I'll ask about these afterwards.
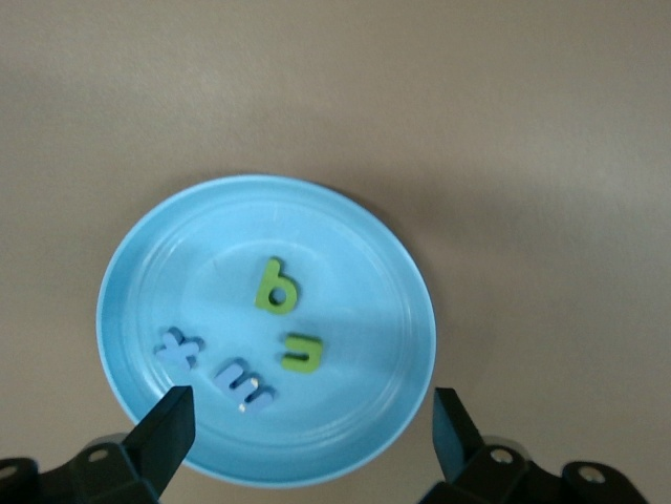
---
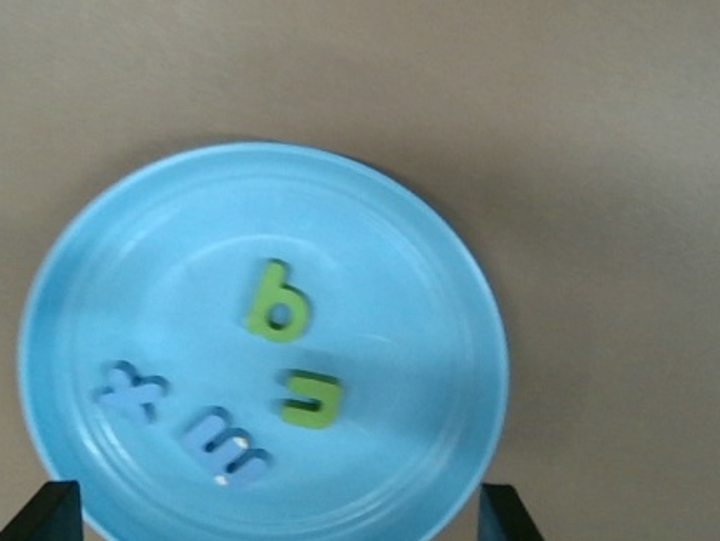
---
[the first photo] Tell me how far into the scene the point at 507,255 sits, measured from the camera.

~25.0 cm

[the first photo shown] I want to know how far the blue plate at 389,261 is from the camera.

~23.6 cm

